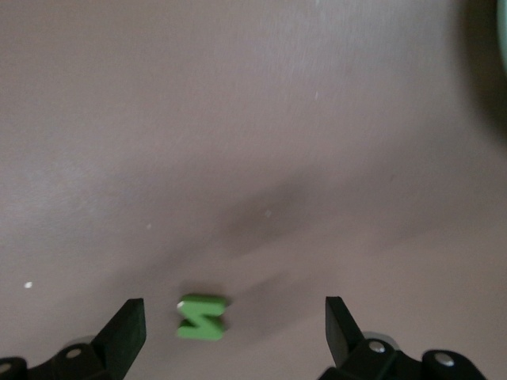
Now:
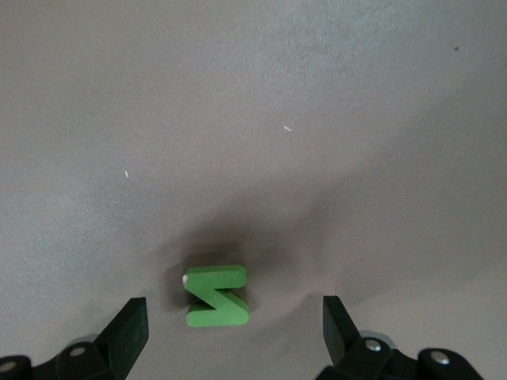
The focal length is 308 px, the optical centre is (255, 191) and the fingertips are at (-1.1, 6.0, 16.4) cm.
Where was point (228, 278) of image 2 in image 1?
[211, 308]
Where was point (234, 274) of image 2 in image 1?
[216, 305]
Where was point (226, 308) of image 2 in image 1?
[206, 329]
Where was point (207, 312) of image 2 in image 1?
[192, 329]
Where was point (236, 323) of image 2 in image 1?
[212, 339]
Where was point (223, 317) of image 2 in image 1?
[203, 334]
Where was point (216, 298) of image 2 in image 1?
[200, 321]
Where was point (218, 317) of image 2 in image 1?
[199, 334]
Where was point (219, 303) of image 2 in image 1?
[201, 325]
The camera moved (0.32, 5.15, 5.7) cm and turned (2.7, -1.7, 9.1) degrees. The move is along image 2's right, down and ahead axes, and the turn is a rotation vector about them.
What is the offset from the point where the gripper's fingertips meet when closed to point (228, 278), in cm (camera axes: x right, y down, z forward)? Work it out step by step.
Same point in image 1: (211, 308)
Lens distortion: small
Without the rotation = (211, 308) rotated by (-2.7, 1.7, -9.1) degrees = (240, 329)
Disparity in y = 329 − 278 = 51 px
Pixels from centre = 329 − 191 = 138 px
Depth = (focal length × move down − pixels from centre × move ahead) / disparity = (308 × 5.15 − 138 × 5.7) / 51 = (1586.2 − 786.6) / 51 = 799.6 / 51 = 15.7 cm
Right of the camera = (x − centre x) × depth / focal length = (228 − 255) × 15.7 / 308 = -1.4 cm
Down from the camera = (y − centre y) × depth / focal length = (278 − 191) × 15.7 / 308 = 4.4 cm
From the fingertips = (right, down, depth) − fingertips = (-1.4, 4.4, 15.7) − (-1.1, 6.0, 16.4) = (-0.3, -1.6, -0.7) cm
If I closed now, would that point be between the fingertips? maybe
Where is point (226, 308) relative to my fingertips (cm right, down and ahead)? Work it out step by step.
Same point in image 1: (206, 329)
Lens distortion: small
Without the rotation = (206, 329) rotated by (-2.7, 1.7, -9.1) degrees = (238, 352)
Disparity in y = 352 − 308 = 44 px
Pixels from centre = 352 − 191 = 161 px
Depth = (focal length × move down − pixels from centre × move ahead) / disparity = (308 × 5.15 − 161 × 5.7) / 44 = (1586.2 − 917.7) / 44 = 668.5 / 44 = 15.2 cm
Right of the camera = (x − centre x) × depth / focal length = (226 − 255) × 15.2 / 308 = -1.4 cm
Down from the camera = (y − centre y) × depth / focal length = (308 − 191) × 15.2 / 308 = 5.8 cm
From the fingertips = (right, down, depth) − fingertips = (-1.4, 5.8, 15.2) − (-1.1, 6.0, 16.4) = (-0.3, -0.2, -1.2) cm
If I closed now, would that point be between the fingertips? yes
